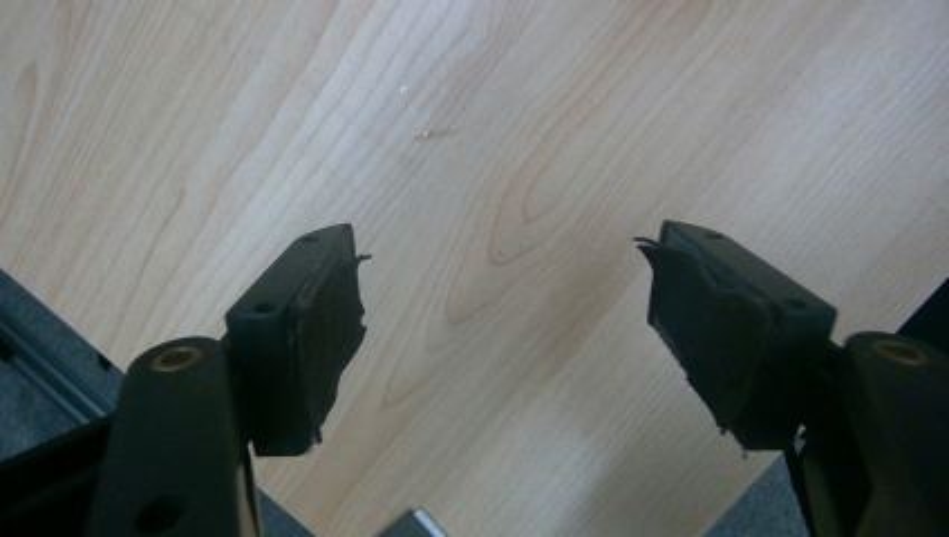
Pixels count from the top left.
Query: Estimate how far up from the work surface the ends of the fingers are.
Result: The tips are 8.7 centimetres up.
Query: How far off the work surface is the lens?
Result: The camera is at 19.4 centimetres.
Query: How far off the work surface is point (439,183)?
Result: Its height is 0.0 centimetres.
